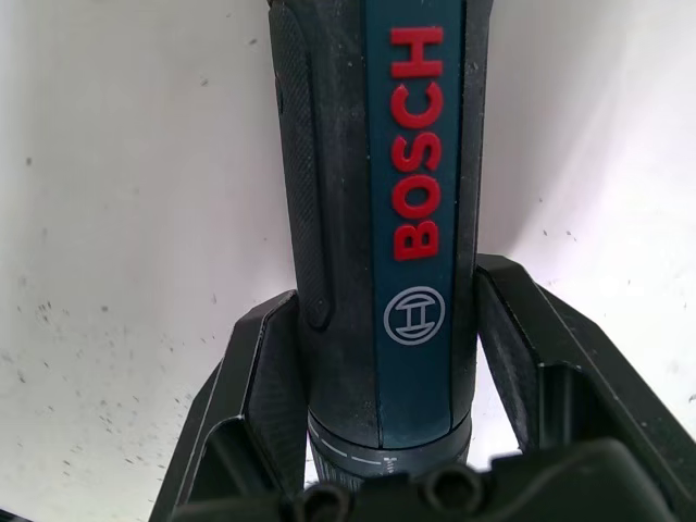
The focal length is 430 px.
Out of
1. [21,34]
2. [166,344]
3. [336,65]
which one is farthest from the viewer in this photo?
[166,344]

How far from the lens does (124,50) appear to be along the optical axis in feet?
0.270

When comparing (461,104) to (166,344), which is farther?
(166,344)

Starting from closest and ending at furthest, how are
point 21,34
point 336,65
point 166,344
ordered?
point 336,65 → point 21,34 → point 166,344

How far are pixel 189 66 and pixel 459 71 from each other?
0.054 meters

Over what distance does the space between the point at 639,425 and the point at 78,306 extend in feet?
0.405

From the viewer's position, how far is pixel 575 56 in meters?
0.087

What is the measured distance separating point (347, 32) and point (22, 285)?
104 mm

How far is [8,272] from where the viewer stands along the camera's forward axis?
10.6 centimetres

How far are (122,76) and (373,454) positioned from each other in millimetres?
92

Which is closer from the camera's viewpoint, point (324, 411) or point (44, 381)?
point (324, 411)

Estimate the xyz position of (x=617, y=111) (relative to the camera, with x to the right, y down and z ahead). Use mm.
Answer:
(58, -33, 93)

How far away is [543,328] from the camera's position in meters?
0.066

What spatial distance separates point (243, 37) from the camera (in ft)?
0.275

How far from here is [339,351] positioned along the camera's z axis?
0.258ft

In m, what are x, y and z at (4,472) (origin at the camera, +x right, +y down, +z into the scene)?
(-0.115, 0.070, 0.140)

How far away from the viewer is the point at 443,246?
0.236 ft

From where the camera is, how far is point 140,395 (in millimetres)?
129

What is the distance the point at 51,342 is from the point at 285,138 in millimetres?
95

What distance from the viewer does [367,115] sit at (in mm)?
63

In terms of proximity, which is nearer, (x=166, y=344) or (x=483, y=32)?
(x=483, y=32)

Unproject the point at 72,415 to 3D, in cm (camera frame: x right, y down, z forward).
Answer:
(-8.6, 4.8, 13.0)

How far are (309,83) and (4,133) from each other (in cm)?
7.5
